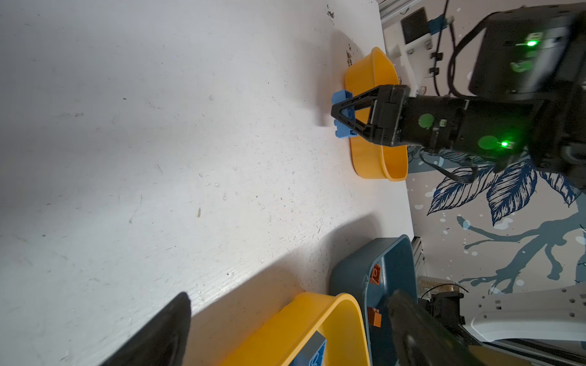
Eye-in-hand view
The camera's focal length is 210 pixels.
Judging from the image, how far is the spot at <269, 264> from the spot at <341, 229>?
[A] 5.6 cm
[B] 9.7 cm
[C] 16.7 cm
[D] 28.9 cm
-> [C]
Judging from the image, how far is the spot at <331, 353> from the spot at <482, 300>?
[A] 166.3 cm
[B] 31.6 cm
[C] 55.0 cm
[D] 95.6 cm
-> [B]
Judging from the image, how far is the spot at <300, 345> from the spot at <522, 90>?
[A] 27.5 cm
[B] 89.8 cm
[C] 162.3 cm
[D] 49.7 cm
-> [A]
